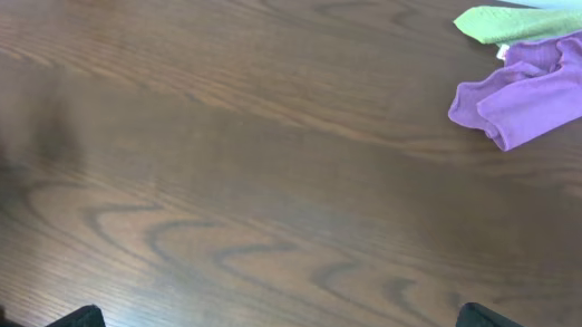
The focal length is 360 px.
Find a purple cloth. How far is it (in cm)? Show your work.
Pixel: (562, 74)
Edge pixels: (527, 42), (564, 123)
Size in pixels = √((564 − 527)² + (123 − 42)²) = 89 px
True size ≈ 13.4 cm
Distance from the camera = focal length × true size ÷ size in pixels = 360 × 13.4 ÷ 89 = 54.2 cm
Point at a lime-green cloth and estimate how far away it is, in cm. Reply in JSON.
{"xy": [503, 26], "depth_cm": 57.8}
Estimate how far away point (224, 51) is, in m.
0.606
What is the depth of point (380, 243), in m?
0.484
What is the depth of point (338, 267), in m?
0.475
